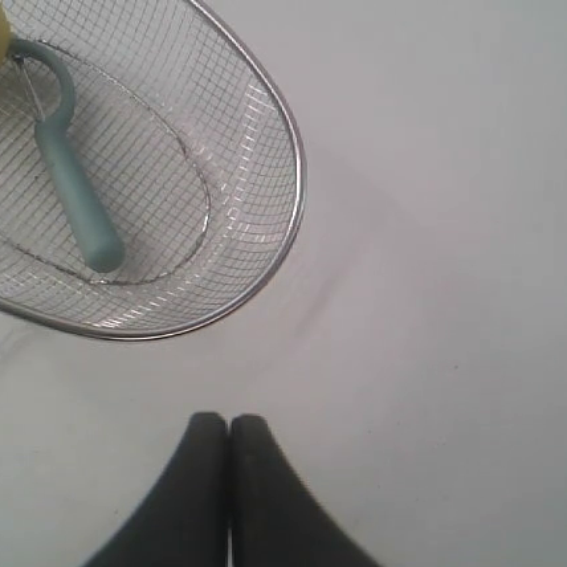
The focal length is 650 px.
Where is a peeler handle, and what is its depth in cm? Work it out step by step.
Location: (100, 244)
Endpoints: (49, 122), (111, 270)
Size in the image = √((111 − 49)² + (270 − 122)²) = 160 px
Real size ≈ 10.0 cm
Depth = focal length × real size / size in the image = 650 × 10.0 / 160 = 40.6 cm
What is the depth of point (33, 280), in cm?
39.4
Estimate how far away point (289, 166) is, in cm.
37.0
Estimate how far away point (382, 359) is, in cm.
41.1
